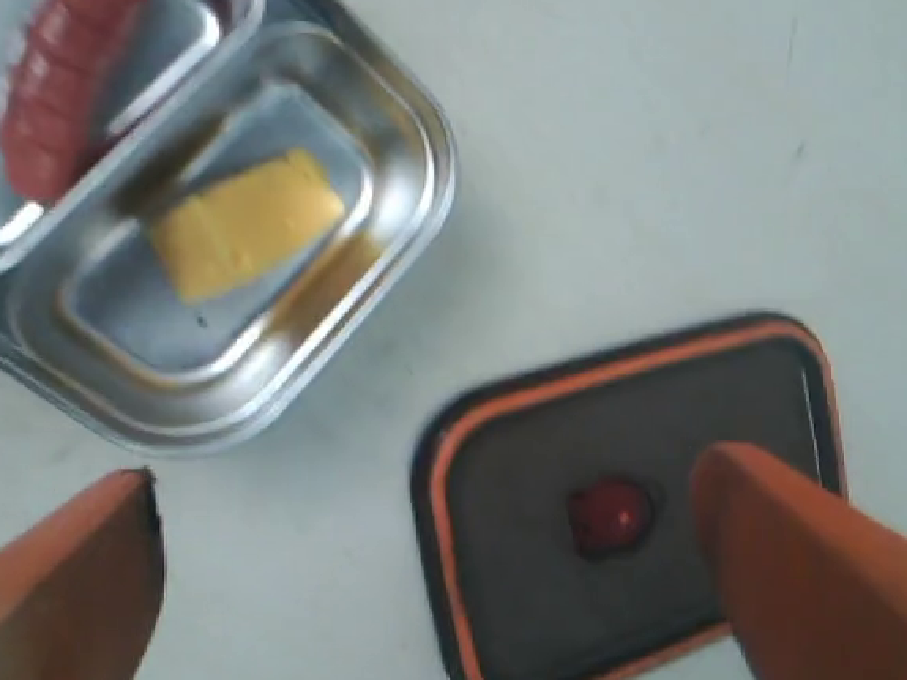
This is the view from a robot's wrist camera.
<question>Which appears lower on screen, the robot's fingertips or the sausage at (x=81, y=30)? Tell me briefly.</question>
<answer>The robot's fingertips are lower in the picture.</answer>
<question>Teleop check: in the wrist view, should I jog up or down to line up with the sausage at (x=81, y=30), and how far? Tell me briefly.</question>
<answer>Roughly 2.7 in up.</answer>
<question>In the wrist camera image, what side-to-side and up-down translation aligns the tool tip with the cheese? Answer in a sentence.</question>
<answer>Translate 2.6 in to the left and 0.2 in up.</answer>
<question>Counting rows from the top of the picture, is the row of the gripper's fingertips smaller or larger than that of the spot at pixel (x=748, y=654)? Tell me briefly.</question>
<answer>The row number is smaller for the gripper's fingertips.</answer>
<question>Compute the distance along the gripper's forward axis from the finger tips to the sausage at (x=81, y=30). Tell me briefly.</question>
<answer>Still 6.9 in.</answer>
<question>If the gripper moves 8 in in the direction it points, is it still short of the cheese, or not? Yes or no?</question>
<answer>No</answer>
